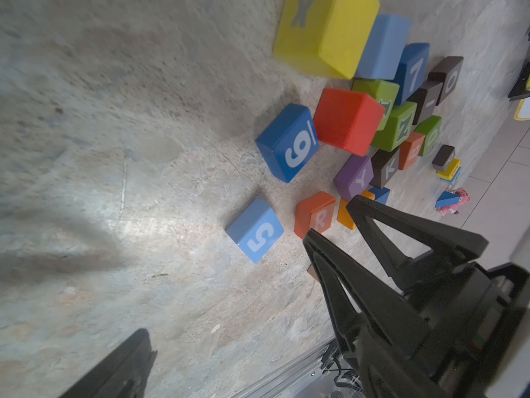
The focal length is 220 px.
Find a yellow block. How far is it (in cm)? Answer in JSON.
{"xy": [325, 28], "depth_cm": 8.5}
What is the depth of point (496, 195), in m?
0.62
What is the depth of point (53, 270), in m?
0.09
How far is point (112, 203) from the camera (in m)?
0.09
